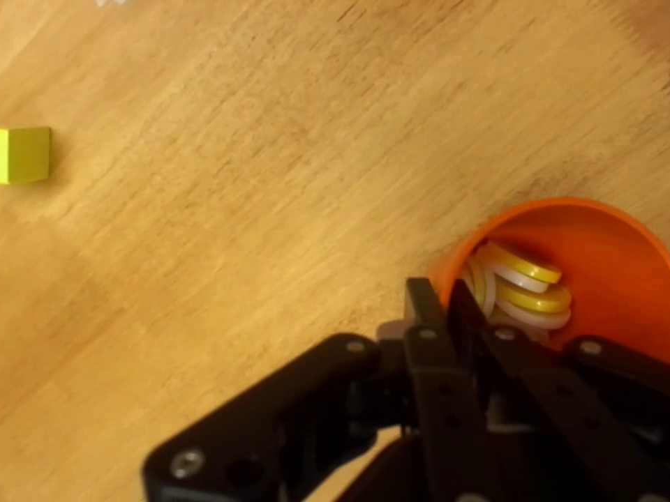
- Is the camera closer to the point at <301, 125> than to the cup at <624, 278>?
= no
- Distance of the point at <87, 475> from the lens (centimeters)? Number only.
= 30.9
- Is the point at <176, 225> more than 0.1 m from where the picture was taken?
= yes
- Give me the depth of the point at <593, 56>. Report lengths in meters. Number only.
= 0.219
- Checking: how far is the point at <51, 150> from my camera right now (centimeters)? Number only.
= 29.3
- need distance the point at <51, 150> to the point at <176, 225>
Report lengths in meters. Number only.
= 0.088
